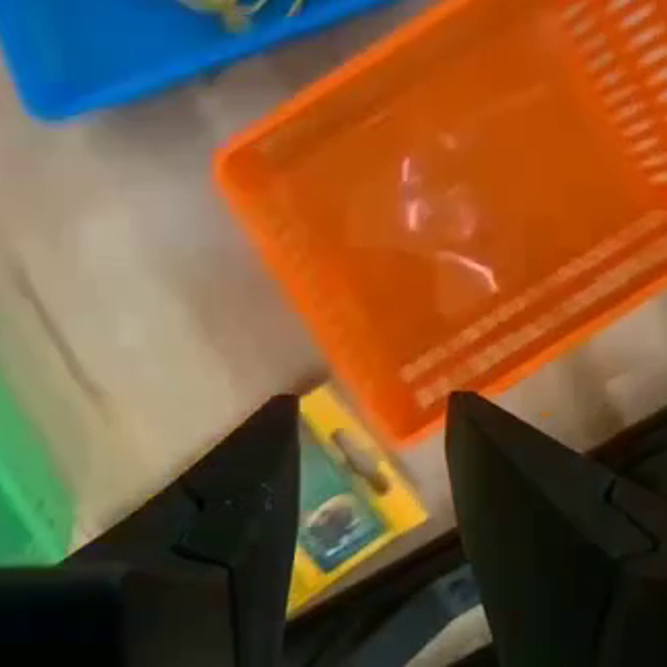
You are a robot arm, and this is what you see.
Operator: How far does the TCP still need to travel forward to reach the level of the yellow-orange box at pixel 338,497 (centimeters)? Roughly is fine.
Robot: 13
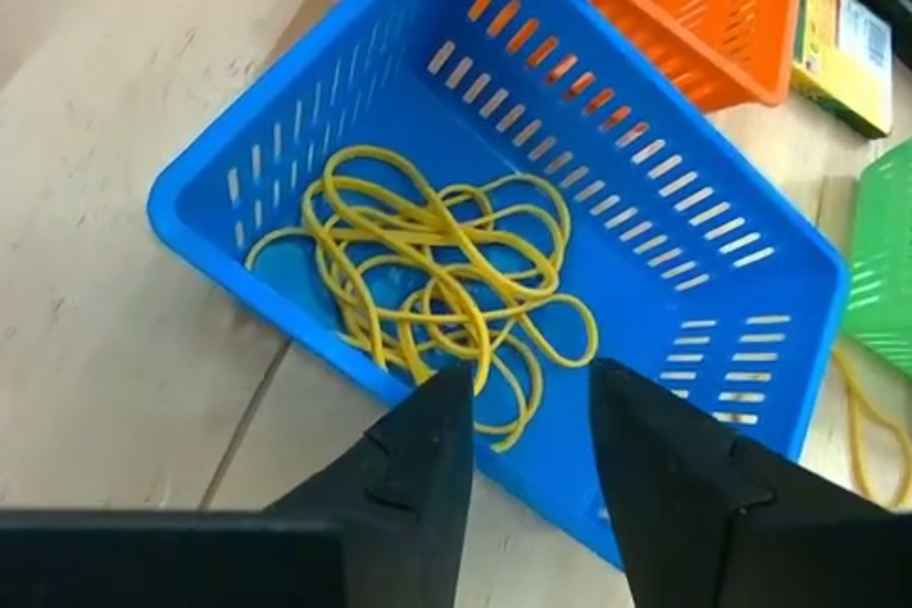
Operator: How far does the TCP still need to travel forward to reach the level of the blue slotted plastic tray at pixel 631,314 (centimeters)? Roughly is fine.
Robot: 10
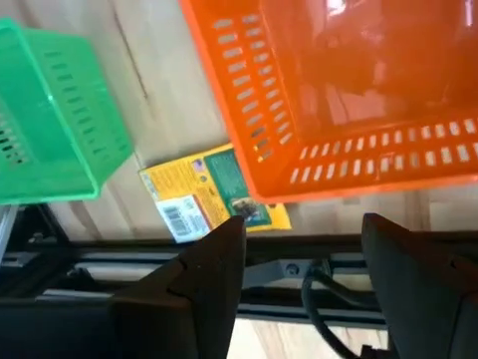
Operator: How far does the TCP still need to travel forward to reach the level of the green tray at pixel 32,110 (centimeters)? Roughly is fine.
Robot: 18
